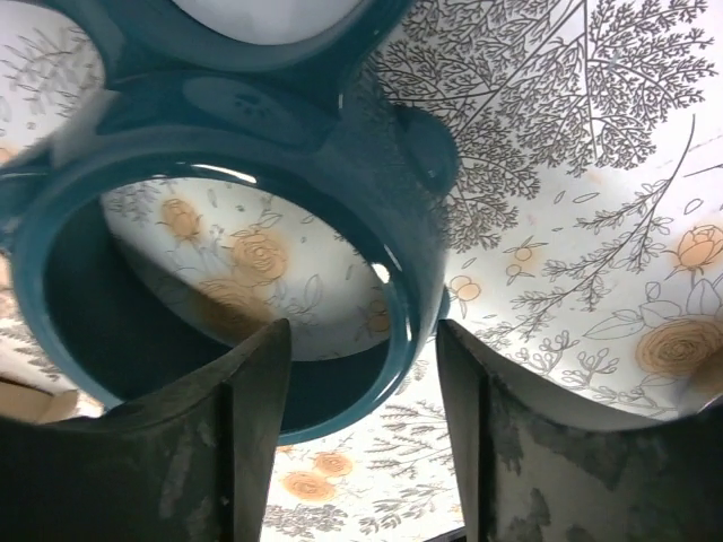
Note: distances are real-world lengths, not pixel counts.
Pixel (35, 94) lies at a distance from pixel (694, 383) of about 13 inches.
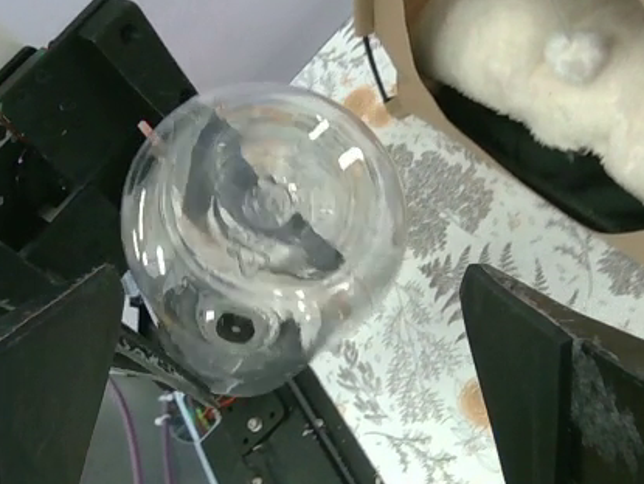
Pixel (418, 289) lies at a distance from pixel (438, 458) of about 6 inches.
